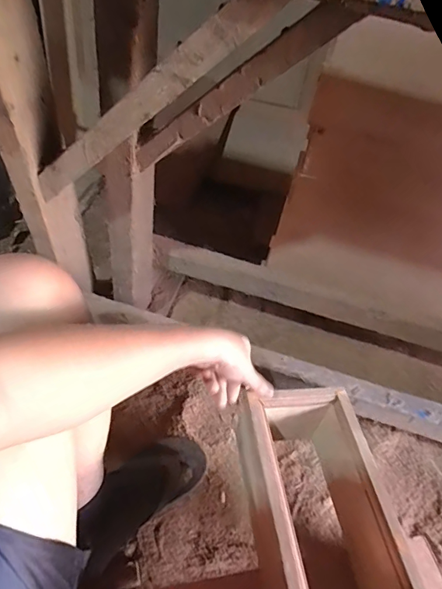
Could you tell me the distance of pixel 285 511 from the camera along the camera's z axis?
0.507 m

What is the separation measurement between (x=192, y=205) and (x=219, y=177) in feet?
0.323

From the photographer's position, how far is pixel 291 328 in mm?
975

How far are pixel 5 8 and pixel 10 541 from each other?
1.707ft

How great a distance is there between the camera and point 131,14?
427mm

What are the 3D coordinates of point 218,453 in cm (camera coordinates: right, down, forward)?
(-0.5, 30.2, 80.6)

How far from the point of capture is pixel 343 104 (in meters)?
0.663

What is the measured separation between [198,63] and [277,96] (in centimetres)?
62.6

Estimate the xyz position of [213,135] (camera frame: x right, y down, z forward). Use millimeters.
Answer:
(-18, -376, 967)

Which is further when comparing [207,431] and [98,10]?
[207,431]

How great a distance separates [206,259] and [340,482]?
1.474 ft

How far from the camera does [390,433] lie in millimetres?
833

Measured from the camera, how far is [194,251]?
2.709 feet

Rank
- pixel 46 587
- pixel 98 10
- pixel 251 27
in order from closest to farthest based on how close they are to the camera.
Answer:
pixel 251 27
pixel 46 587
pixel 98 10

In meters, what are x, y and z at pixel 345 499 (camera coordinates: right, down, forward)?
(0.169, 0.279, 0.580)

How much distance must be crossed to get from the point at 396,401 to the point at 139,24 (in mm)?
620

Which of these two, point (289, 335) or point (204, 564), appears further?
point (289, 335)

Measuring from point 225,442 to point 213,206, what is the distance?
59.8 cm

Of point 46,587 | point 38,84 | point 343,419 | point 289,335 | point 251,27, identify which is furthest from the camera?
point 289,335

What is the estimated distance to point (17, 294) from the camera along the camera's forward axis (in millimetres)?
408

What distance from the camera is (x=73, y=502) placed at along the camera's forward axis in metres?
0.451

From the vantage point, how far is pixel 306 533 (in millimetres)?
737

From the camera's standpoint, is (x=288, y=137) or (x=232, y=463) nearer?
(x=232, y=463)
